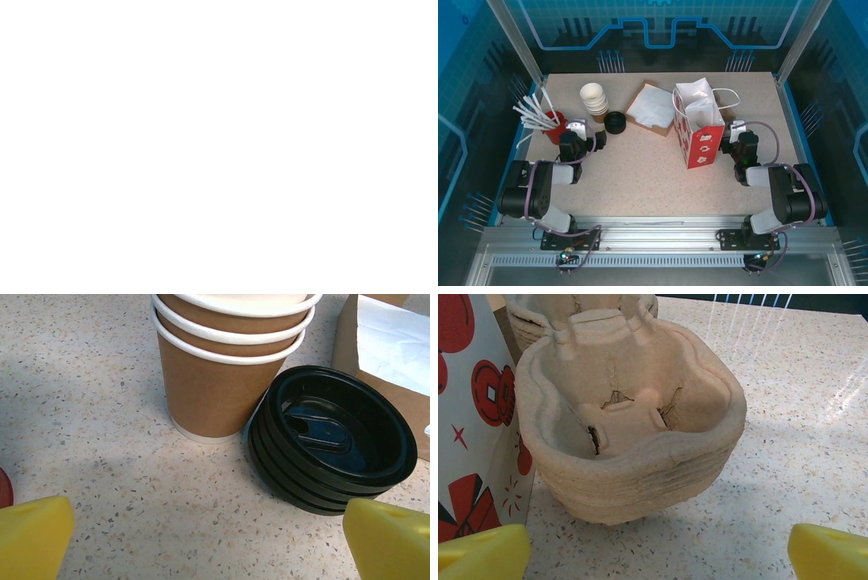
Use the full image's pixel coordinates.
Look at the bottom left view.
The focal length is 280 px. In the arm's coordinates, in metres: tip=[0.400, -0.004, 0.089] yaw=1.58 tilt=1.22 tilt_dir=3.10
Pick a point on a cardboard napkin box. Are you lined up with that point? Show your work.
Cardboard napkin box: at (384, 334)
Where the gripper would land if lowered vertically: (188, 569)
Offset right in the image ≈ 0.188 m
Offset up in the image ≈ 0.213 m
Image right, in the arm's axes = (cos(yaw), sin(yaw)) = (cos(1.58), sin(1.58)) = (-0.009, 1.000)
Image up, in the arm's axes = (-sin(yaw), cos(yaw)) = (-1.000, -0.009)
Move = offset right * image right + offset up * image up = 0.188 * (-0.009, 1.000) + 0.213 * (-1.000, -0.009) = (-0.215, 0.186) m
New position = tip + move = (0.400, -0.004) + (-0.215, 0.186) = (0.185, 0.182) m
Distance to move = sqrt((-0.215)^2 + 0.186^2) = 0.284 m
Lined up (within 0.02 m)? 0.284 >= 0.02, so no
